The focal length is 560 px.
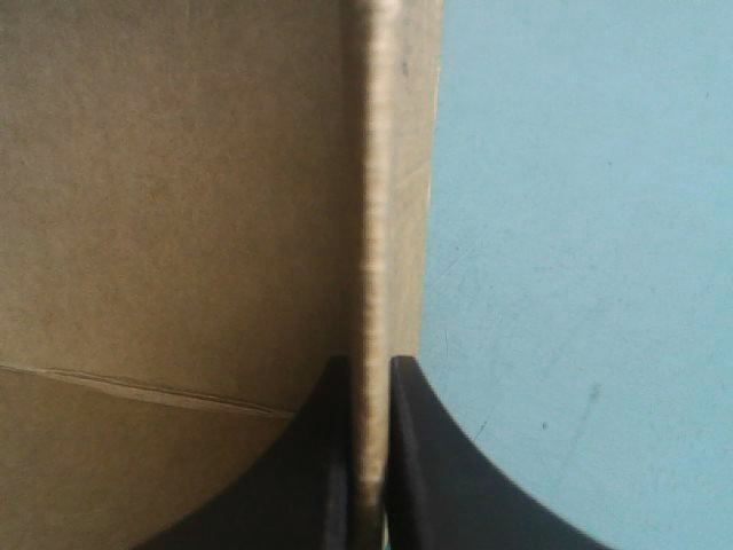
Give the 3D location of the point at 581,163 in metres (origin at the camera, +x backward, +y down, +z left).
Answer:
(-0.369, -0.055, -0.140)

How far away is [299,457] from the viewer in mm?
80

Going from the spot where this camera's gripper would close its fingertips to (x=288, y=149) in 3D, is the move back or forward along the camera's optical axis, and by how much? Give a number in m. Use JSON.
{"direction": "forward", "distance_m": 0.040}

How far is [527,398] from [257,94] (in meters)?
0.259

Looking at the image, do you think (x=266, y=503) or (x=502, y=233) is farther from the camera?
(x=502, y=233)

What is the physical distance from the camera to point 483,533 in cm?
6.2

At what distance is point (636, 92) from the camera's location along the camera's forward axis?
1.250 feet

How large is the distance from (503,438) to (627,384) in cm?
8.4

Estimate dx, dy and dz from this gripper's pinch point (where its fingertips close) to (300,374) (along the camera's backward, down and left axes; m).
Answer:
(-0.060, 0.008, 0.022)

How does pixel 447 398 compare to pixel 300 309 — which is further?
pixel 447 398

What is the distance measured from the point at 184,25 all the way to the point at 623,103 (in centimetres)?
31.5

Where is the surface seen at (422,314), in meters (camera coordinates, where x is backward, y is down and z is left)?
(-0.345, 0.041, -0.035)

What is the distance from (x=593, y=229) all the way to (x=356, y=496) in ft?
1.015

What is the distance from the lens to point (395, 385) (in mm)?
103

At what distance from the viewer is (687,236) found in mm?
368

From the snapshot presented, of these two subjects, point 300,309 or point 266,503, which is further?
point 300,309

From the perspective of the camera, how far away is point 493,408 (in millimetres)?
339

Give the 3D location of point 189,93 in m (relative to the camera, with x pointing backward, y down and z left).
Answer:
(-0.161, -0.044, 0.050)

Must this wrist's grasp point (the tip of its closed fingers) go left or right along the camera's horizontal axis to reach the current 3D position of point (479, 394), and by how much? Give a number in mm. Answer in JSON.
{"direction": "right", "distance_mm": 67}

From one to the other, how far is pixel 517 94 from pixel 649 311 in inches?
6.36

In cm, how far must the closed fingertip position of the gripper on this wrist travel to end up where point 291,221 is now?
6.4

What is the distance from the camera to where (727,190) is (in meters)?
0.376

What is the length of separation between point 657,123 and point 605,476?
228mm

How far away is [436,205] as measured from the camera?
356mm

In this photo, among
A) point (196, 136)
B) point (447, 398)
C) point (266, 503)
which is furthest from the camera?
point (447, 398)

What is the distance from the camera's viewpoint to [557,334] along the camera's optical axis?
0.350 m

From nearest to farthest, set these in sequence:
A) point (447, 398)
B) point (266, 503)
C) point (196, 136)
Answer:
point (266, 503)
point (196, 136)
point (447, 398)
